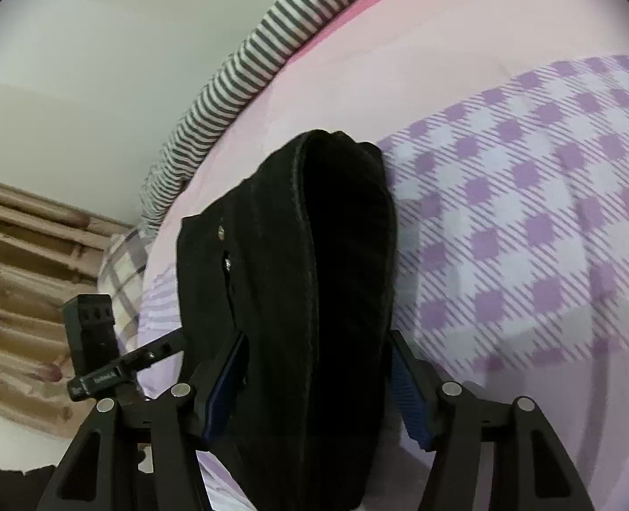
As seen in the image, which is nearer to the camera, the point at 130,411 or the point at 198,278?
the point at 130,411

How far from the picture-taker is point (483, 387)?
0.271 ft

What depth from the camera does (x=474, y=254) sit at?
10.2cm

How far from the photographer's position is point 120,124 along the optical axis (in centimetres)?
57.4

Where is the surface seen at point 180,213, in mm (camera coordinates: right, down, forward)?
(-294, -94, 547)

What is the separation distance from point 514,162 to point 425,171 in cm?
4.9

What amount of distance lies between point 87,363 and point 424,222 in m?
0.317

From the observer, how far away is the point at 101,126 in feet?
1.826

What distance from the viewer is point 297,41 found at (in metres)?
0.319

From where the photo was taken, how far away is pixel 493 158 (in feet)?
0.338

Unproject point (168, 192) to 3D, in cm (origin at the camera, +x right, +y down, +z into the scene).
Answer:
(-34.1, -15.0, 56.7)

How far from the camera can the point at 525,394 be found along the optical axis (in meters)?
0.069

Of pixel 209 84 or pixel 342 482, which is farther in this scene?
pixel 209 84

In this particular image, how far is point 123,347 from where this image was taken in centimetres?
72.3

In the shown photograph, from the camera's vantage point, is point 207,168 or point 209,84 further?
point 207,168

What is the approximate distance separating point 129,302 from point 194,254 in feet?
2.510

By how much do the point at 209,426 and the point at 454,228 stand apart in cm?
12.2

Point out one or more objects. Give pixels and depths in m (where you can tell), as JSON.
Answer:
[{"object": "pants", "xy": [314, 297], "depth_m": 0.093}, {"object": "curtain", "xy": [18, 275]}]
